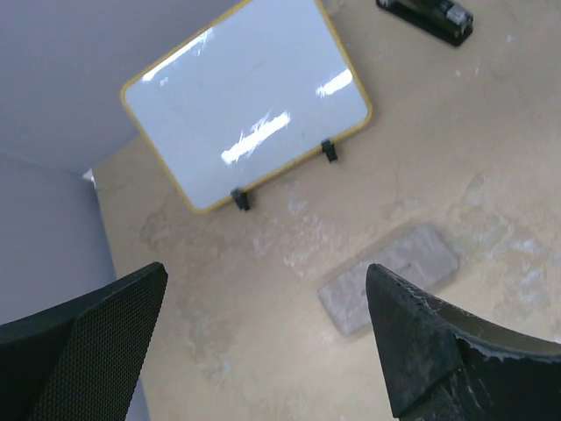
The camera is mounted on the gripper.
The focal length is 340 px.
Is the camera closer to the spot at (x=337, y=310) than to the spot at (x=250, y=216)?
Yep.
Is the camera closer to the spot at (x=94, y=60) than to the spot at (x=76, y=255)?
Yep.
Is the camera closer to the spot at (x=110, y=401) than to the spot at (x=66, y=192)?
Yep.
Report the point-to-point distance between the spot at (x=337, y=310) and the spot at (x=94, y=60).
Approximately 0.488 metres.
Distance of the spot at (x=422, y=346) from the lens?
Approximately 0.092 metres.
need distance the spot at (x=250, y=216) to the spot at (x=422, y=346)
Approximately 0.440 metres.
